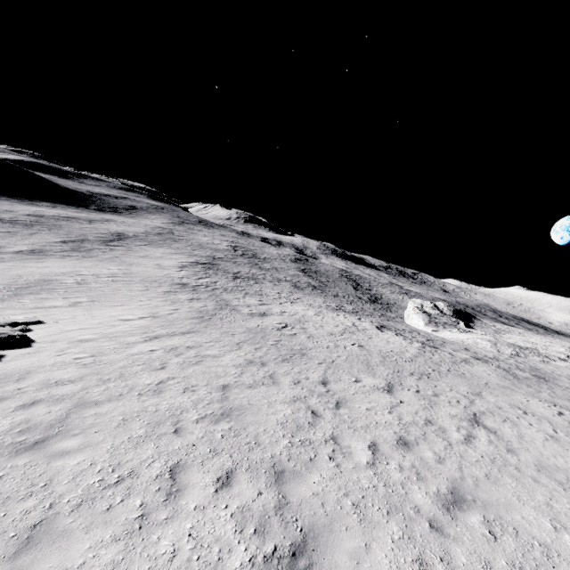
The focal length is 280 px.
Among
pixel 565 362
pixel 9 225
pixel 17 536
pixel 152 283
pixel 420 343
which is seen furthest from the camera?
pixel 9 225

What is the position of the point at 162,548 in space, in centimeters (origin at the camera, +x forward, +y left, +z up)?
(438, 188, -405)

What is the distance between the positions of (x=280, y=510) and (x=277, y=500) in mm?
220

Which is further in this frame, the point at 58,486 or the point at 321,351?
the point at 321,351

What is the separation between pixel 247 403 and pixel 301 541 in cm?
459

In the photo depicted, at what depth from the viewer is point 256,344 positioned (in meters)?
15.7

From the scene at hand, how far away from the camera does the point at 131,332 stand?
15.0m

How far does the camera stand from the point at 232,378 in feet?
35.2

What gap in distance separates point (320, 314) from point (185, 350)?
66.5 feet

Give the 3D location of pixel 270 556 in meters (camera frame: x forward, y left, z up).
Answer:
(4.45, 0.23, -4.23)

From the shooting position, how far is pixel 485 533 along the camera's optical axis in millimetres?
5469

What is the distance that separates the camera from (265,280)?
52.6 meters

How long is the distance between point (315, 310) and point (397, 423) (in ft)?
82.6

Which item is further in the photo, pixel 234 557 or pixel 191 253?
pixel 191 253

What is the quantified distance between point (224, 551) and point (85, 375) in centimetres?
781

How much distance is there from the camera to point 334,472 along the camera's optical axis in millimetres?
6520

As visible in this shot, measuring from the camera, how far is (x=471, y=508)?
6.05m

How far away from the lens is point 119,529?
15.1ft

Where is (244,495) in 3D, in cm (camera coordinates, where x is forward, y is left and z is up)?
(551, 78, -407)

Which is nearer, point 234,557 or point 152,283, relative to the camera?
point 234,557

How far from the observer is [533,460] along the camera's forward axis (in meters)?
8.34

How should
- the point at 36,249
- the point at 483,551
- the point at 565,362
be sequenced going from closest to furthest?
the point at 483,551
the point at 565,362
the point at 36,249

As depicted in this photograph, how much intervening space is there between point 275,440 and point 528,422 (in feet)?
34.7
